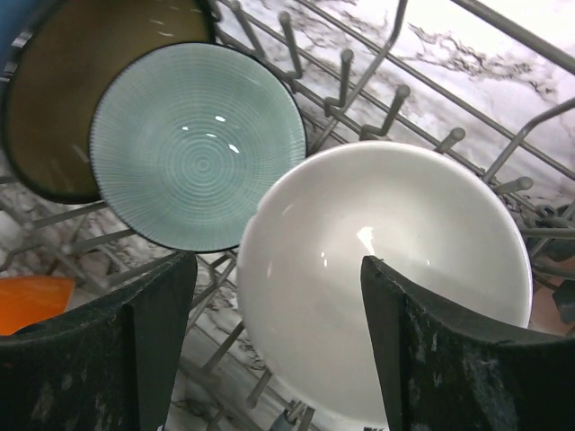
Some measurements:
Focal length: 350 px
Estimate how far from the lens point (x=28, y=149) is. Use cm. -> 14.5 cm.
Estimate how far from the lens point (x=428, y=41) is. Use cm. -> 23.5 cm.
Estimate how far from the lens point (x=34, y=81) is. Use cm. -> 13.2 cm.
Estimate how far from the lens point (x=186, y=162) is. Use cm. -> 22.0 cm.
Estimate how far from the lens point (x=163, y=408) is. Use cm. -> 11.1 cm.
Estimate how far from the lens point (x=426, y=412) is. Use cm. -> 7.7 cm.
